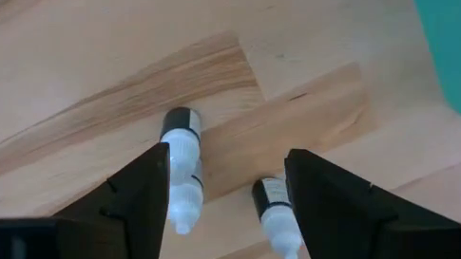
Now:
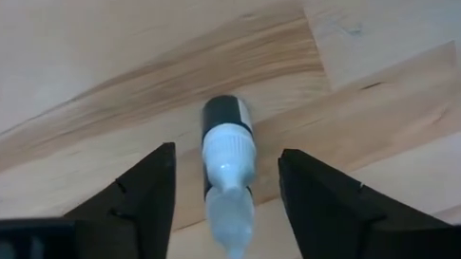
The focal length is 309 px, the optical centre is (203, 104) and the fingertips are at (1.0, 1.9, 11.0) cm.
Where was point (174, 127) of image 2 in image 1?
[141, 134]
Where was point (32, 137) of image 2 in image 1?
[26, 145]
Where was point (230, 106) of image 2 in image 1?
[184, 116]
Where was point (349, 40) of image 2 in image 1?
[275, 62]
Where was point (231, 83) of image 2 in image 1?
[186, 97]
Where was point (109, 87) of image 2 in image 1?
[89, 102]
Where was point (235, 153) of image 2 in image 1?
[181, 150]
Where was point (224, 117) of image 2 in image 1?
[177, 124]
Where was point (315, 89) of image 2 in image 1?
[252, 101]
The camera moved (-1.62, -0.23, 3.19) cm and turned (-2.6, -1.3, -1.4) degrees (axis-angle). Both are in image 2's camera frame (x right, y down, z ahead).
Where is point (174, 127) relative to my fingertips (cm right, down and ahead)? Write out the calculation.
In image 1: (141, 134)
Lens distortion: small
Without the rotation = (141, 134) rotated by (2.6, 1.3, 1.4) degrees = (148, 118)
Disparity in x = 148 − 174 = -26 px
Pixels from centre = 148 − 203 = -55 px
Depth = (focal length × move right − pixels from centre × move ahead) / disparity = (309 × (-1.62) − (-55) × 3.19) / (-26) = (-500.58 − (-175.45)) / (-26) = -325.13 / (-26) = 12.5 cm
Right of the camera = (x − centre x) × depth / focal length = (174 − 203) × 12.5 / 309 = -1.2 cm
Down from the camera = (y − centre y) × depth / focal length = (127 − 104) × 12.5 / 309 = 0.9 cm
From the fingertips = (right, down, depth) − fingertips = (-1.2, 0.9, 12.5) − (1.0, 1.9, 11.0) = (-2.2, -1.0, 1.5) cm
Would the fingertips close on that exact spot? no
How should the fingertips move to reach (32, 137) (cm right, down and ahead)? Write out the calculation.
In image 1: (26, 145)
Lens distortion: small
Without the rotation = (26, 145) rotated by (2.6, 1.3, 1.4) degrees = (35, 126)
Disparity in y = 126 − 137 = -11 px
Pixels from centre = 126 − 104 = 22 px
Depth = (focal length × move down − pixels from centre × move ahead) / disparity = (309 × (-0.23) − 22 × 3.19) / (-11) = (-71.07 − 70.18) / (-11) = -141.25 / (-11) = 12.8 cm
Right of the camera = (x − centre x) × depth / focal length = (32 − 203) × 12.8 / 309 = -7.1 cm
Down from the camera = (y − centre y) × depth / focal length = (137 − 104) × 12.8 / 309 = 1.4 cm
From the fingertips = (right, down, depth) − fingertips = (-7.1, 1.4, 12.8) − (1.0, 1.9, 11.0) = (-8.1, -0.5, 1.8) cm
Would the fingertips close on that exact spot? no
